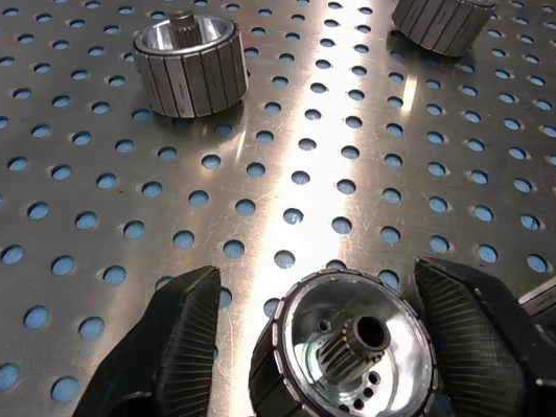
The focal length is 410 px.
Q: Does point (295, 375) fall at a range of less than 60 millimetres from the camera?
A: no
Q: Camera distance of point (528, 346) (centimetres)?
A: approximately 6.5 centimetres
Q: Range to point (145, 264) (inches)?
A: approximately 4.8 inches
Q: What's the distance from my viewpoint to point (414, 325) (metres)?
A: approximately 0.092 metres
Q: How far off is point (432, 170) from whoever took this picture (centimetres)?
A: approximately 15.2 centimetres
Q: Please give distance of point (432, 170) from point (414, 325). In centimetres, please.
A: approximately 7.6 centimetres
